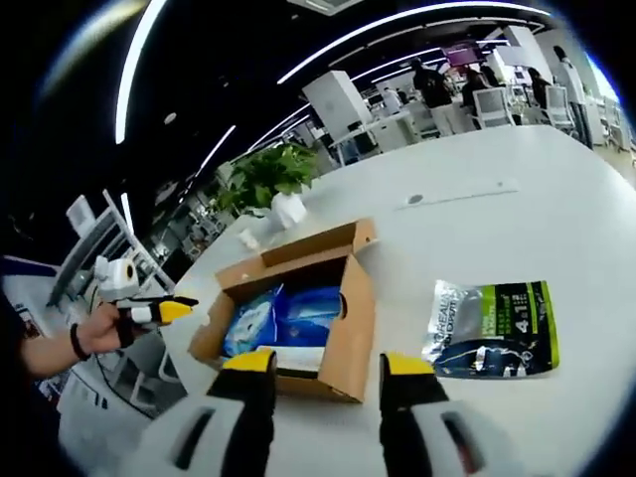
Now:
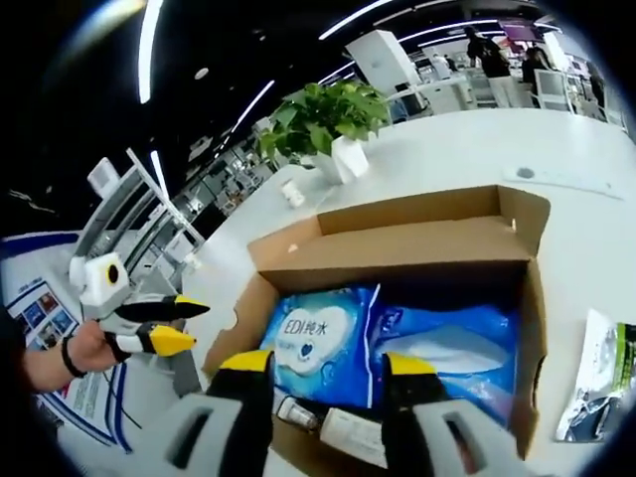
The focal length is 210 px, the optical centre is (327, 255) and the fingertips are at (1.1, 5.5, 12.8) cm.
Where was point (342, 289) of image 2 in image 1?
[267, 291]
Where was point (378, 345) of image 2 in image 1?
[285, 315]
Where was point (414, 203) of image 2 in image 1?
[315, 239]
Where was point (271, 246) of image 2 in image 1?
[231, 274]
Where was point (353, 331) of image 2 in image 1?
[271, 309]
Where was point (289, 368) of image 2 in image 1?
[241, 340]
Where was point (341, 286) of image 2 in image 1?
[267, 290]
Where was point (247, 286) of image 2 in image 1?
[216, 299]
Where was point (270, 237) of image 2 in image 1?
[230, 268]
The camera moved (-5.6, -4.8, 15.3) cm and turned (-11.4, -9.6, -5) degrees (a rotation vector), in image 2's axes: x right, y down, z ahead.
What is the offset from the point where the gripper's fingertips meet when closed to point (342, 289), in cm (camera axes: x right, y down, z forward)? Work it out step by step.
Same point in image 1: (267, 291)
Lens distortion: small
Corrected for the turn = (267, 291) rotated by (11.4, 9.6, 5) degrees = (303, 245)
Parallax in y = 245 - 289 = -44 px
Pixels from centre = 245 - 255 = -10 px
Depth = (focal length · move down - pixels from centre · move ahead) / parallax = (210 · (-4.8) - (-10) · 15.3) / (-44) = (-1008 - (-153)) / (-44) = -855 / (-44) = 19.4 cm
Right of the camera = (x - centre x) · depth / focal length = (342 - 327) · 19.4 / 210 = 1.4 cm
Down from the camera = (y - centre y) · depth / focal length = (289 - 255) · 19.4 / 210 = 3.1 cm
Offset = (right, down, depth) - fingertips = (1.4, 3.1, 19.4) - (1.1, 5.5, 12.8) = (0.3, -2.4, 6.6) cm
If I closed now, would that point be between the fingertips? no
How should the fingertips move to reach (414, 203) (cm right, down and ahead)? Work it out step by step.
Same point in image 1: (315, 239)
Lens distortion: too large to triangulate
Depth by eye ≈ 26.2 cm
Right of the camera ≈ 11.9 cm
Down from the camera ≈ -7.2 cm
Offset = (right, down, depth) - fingertips = (11.9, -7.2, 26.2) - (1.1, 5.5, 12.8) = (10.8, -12.7, 13.4) cm
If I closed now, would that point be between the fingertips? no
